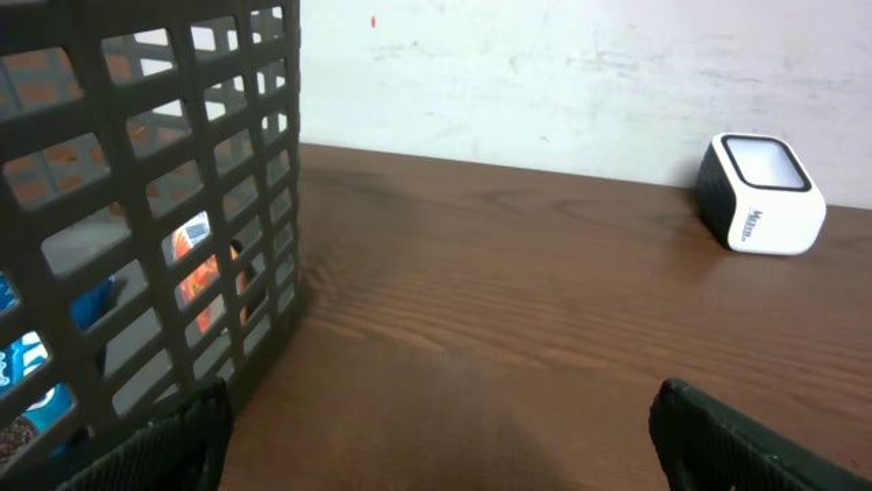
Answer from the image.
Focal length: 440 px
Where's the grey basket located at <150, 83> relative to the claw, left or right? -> left
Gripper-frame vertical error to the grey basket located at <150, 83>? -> up by 57 millimetres
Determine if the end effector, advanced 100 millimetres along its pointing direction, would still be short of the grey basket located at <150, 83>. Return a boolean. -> false
